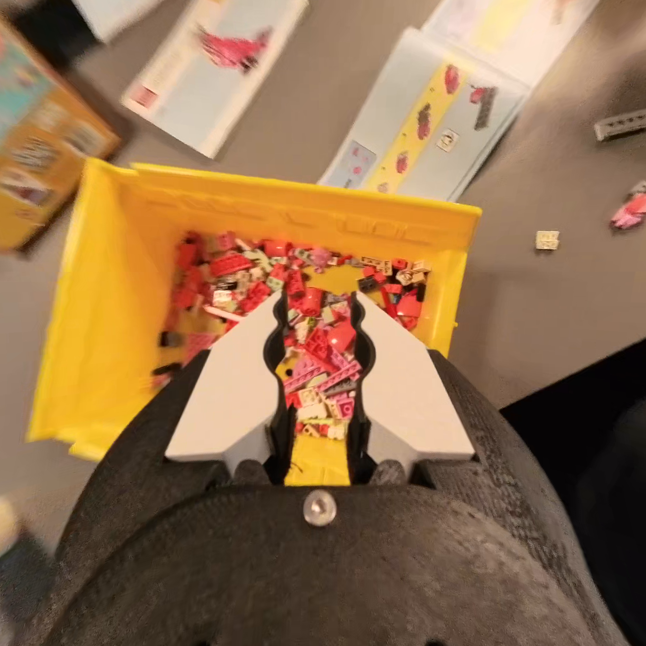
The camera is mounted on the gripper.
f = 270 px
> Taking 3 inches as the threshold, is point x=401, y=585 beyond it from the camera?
No
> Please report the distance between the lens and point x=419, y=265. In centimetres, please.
25.2 centimetres, roughly.
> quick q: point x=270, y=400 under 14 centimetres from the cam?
Yes
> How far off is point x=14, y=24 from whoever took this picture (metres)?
Looks like 0.343 metres.
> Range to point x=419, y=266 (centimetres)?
Around 25.2 centimetres.
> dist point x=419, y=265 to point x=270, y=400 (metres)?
Around 0.218 metres.
